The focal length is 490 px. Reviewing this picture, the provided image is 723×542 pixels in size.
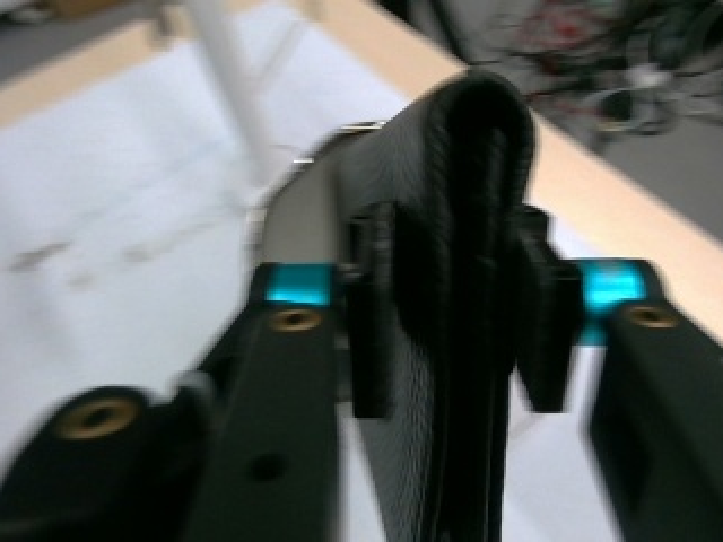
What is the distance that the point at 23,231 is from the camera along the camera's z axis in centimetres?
35.8

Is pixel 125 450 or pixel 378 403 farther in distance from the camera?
pixel 378 403

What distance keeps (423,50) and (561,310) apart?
15.92 inches

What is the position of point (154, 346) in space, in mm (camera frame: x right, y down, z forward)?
(-122, 45, 302)

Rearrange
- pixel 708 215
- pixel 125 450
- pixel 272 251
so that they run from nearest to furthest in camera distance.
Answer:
pixel 125 450 < pixel 272 251 < pixel 708 215

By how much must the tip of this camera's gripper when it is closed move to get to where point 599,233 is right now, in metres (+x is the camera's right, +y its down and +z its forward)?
(0.144, -0.032, 0.211)

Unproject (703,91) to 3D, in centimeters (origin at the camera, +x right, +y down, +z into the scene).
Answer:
(88.9, -46.8, 119.5)

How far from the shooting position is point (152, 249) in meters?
0.338

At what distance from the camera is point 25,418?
11.41 inches

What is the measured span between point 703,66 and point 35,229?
1530 mm

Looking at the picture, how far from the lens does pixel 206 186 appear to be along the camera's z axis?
359 mm

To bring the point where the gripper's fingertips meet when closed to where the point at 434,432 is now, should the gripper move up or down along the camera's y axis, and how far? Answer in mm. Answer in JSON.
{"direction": "down", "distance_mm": 27}

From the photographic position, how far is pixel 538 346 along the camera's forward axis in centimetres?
8.5

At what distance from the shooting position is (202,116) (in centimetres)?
39.5

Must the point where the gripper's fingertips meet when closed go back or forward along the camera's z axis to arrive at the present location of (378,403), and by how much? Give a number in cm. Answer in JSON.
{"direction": "back", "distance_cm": 1.7}

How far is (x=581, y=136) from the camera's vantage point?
117.8cm

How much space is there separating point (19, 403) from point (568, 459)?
304 millimetres

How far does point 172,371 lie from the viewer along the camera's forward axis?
0.292 m

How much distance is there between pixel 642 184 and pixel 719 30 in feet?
1.663

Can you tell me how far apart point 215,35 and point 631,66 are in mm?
1373

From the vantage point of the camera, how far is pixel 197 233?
34.0 centimetres

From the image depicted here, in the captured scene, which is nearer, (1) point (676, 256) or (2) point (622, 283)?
(2) point (622, 283)

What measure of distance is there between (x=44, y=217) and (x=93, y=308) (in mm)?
92

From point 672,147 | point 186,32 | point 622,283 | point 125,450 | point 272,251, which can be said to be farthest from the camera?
point 672,147

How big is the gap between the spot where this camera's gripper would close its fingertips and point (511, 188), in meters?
0.030

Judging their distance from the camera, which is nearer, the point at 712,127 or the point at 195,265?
the point at 195,265

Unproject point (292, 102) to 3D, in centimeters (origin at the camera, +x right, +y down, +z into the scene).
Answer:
(-5.4, -13.4, 39.5)
